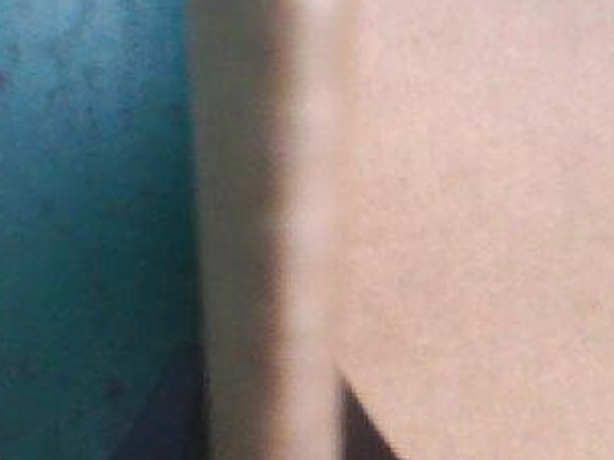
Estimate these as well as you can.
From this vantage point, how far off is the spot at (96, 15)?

about 19.4cm

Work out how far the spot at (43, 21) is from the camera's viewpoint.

about 19.3cm

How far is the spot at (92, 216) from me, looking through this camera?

about 19.9cm

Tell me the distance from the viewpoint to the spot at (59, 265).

about 19.9cm

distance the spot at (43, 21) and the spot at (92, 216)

about 4.0cm

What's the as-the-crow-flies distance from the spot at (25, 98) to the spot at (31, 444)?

about 6.9cm

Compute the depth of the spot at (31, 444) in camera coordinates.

about 20.2cm

